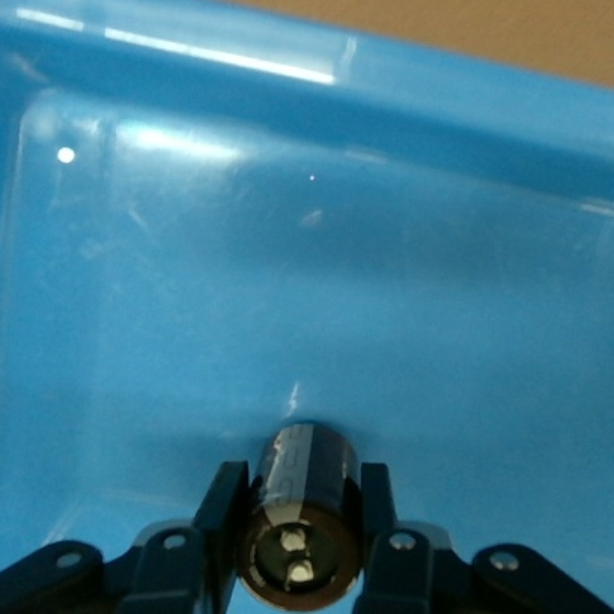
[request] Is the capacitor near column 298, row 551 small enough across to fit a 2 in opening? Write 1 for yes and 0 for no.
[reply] 1
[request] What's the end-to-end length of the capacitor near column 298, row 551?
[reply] about 2 in
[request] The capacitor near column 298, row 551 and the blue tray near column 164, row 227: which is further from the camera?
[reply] the blue tray
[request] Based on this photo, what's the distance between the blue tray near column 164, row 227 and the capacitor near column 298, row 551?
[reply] about 4 in
